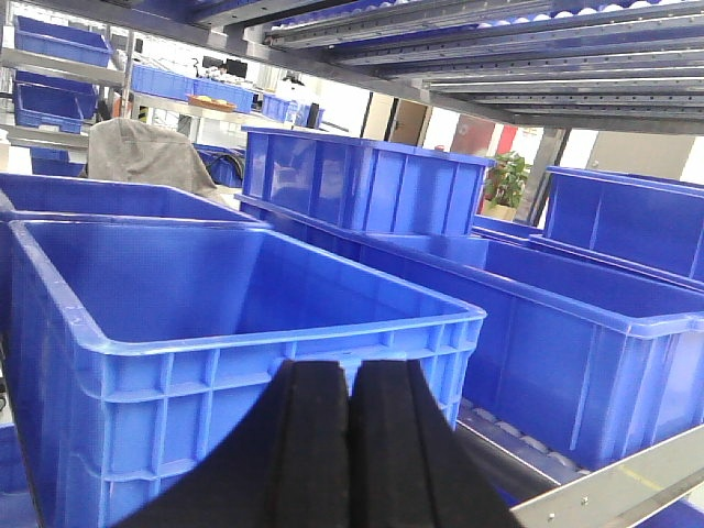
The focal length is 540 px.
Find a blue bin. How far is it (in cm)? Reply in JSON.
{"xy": [348, 182], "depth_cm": 92.6}
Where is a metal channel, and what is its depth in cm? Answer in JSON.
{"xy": [627, 492], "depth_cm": 59.0}
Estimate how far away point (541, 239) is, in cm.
115.9
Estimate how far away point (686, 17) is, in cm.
65.6
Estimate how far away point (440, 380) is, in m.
0.457
